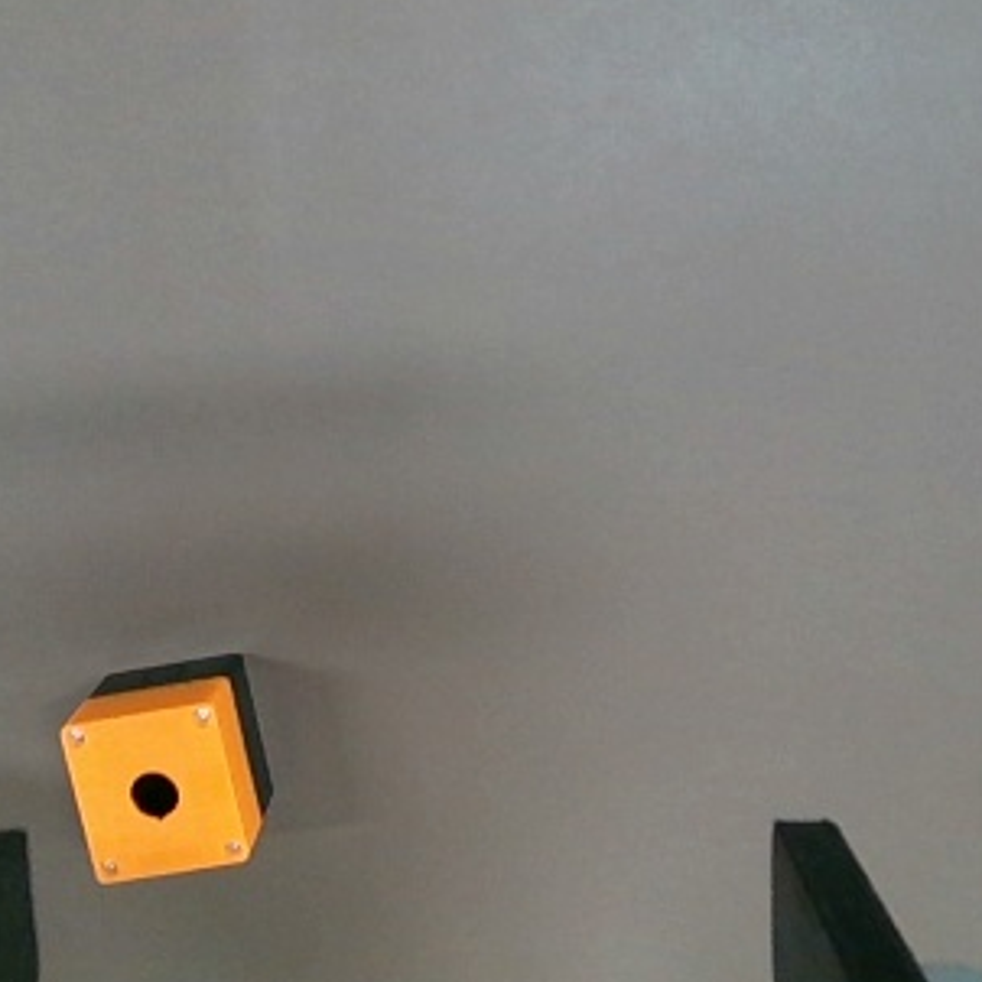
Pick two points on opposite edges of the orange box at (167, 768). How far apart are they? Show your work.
Actual size ≈ 9.5 cm
Opposite edges: (150, 667), (184, 869)
Size in pixels = sqrt((184 - 150)^2 + (869 - 667)^2) = 205 px
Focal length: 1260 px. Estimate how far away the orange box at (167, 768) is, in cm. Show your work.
Depth = focal length * actual size / size in pixels = 1260 * 9.5 / 205 = 58.4 cm
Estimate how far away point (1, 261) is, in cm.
59.2
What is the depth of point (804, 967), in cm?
13.5
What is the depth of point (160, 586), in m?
0.613
